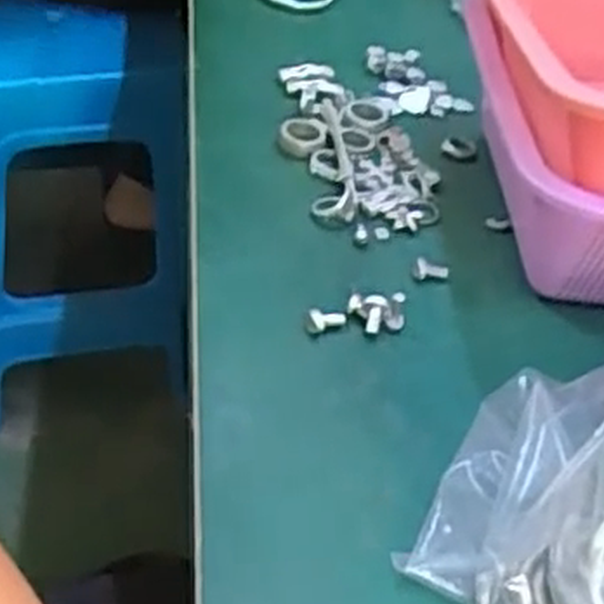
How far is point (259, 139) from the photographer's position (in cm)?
58.4

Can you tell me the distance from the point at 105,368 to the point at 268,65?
2.299 ft

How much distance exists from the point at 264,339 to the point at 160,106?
0.685 m

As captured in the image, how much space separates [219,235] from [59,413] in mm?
850

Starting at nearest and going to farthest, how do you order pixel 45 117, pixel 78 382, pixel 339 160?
pixel 339 160 < pixel 45 117 < pixel 78 382

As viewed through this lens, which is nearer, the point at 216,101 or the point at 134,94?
the point at 216,101

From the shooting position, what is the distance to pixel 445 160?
595 millimetres

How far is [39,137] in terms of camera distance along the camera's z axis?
3.662 ft

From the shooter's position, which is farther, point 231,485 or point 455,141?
point 455,141

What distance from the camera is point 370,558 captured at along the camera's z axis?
1.247 feet

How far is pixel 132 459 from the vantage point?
132.4 cm

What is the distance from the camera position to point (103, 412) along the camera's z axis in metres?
1.299

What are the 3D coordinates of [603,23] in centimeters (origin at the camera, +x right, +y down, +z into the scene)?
(17.9, -16.6, 62.0)

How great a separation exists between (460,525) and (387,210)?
202 millimetres

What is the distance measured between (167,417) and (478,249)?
826 mm

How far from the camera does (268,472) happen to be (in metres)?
0.401

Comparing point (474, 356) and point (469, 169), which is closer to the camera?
point (474, 356)

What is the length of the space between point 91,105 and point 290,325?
0.712 metres

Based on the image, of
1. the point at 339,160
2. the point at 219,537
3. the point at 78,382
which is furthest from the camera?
the point at 78,382

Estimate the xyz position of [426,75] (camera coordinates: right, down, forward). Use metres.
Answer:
(0.080, -0.147, 0.669)

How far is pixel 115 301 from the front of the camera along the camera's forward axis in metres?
1.244

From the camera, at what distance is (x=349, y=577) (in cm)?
37.3

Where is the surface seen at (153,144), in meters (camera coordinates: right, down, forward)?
(-0.166, -0.175, 1.137)
